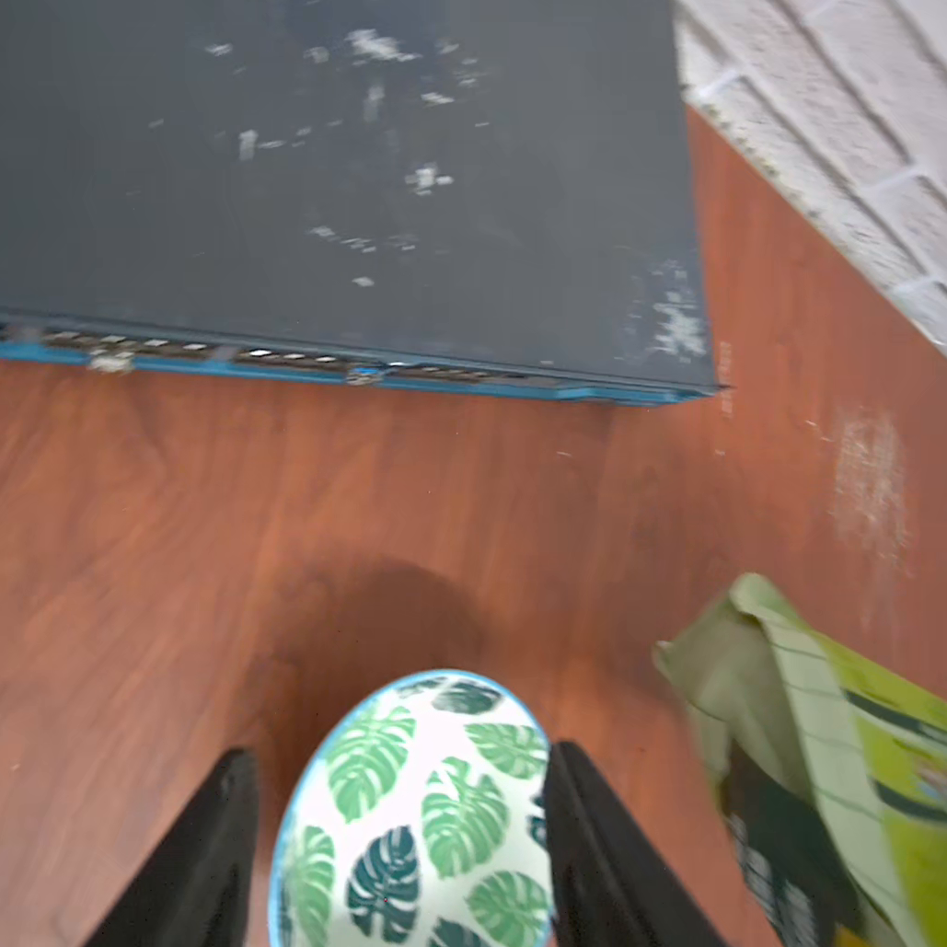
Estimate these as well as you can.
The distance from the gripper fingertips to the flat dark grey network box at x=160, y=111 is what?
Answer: 0.223 m from the fingertips.
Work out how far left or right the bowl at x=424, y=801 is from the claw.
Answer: From here, 0.008 m right.
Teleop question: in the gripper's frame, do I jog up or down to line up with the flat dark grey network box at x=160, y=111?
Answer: It's up in the gripper's frame.
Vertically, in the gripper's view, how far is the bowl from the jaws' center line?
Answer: Moving 0.176 m down aligns it.
